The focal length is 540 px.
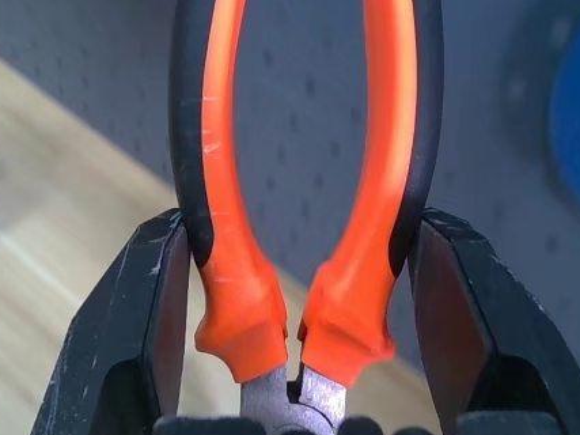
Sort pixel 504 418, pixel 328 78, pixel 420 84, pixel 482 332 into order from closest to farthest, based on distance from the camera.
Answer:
pixel 504 418, pixel 482 332, pixel 420 84, pixel 328 78

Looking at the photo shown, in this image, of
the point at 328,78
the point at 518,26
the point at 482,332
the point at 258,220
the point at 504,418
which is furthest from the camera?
the point at 258,220

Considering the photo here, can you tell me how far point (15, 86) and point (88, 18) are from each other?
0.370 feet

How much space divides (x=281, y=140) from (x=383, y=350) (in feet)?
0.575

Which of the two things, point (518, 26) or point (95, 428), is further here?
point (518, 26)

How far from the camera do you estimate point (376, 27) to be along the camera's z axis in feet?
0.356

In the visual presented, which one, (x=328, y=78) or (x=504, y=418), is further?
(x=328, y=78)

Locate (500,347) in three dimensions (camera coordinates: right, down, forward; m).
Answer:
(0.032, 0.019, 0.084)

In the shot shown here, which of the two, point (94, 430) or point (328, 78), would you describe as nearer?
point (94, 430)

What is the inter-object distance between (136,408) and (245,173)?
0.756ft

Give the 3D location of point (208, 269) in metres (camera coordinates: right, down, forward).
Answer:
(-0.017, 0.011, 0.111)

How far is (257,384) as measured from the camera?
0.374ft

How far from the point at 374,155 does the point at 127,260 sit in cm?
5.4

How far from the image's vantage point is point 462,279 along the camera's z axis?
0.098 metres

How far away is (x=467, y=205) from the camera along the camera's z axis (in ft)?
0.787

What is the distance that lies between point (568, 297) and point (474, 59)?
0.372 feet

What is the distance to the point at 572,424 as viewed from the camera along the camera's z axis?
0.073 m

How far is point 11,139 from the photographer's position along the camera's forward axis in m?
0.351

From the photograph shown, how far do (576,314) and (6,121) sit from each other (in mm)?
357

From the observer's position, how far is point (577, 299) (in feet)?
0.785

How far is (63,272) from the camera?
306mm

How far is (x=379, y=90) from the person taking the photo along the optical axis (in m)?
0.111

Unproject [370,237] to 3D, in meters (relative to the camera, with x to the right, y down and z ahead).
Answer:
(0.017, 0.004, 0.114)
